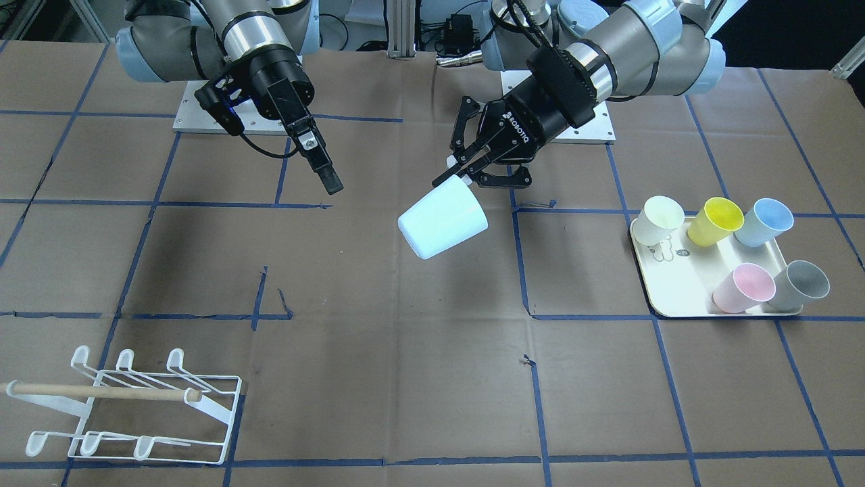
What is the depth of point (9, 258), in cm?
86.9
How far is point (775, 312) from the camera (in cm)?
88.4
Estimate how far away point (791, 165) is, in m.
1.089
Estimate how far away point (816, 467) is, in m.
0.763
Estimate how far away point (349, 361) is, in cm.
80.6
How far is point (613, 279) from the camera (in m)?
0.912
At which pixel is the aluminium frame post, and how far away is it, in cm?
(401, 14), 109.2 cm
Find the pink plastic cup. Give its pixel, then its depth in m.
(749, 285), 0.873 m
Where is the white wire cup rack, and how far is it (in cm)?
(172, 415), 74.9 cm
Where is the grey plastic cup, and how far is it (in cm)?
(799, 281), 87.8 cm
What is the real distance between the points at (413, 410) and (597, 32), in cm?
60.5
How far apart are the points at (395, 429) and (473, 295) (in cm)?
27.3
